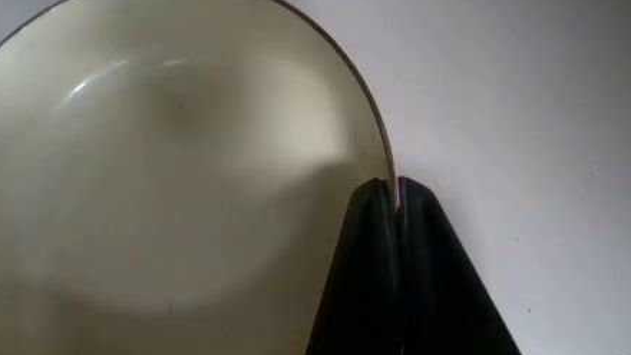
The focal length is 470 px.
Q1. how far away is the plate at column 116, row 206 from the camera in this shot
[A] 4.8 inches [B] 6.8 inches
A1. [B]

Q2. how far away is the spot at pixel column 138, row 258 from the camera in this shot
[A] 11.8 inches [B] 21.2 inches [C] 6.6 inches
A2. [C]

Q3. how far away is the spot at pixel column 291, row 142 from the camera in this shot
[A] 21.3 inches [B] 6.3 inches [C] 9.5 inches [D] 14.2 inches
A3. [B]

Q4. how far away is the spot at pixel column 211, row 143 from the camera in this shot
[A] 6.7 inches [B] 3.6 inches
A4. [A]

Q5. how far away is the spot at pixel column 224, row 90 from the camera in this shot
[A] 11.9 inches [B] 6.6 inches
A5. [B]

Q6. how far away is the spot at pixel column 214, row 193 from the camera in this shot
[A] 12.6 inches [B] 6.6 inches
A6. [B]

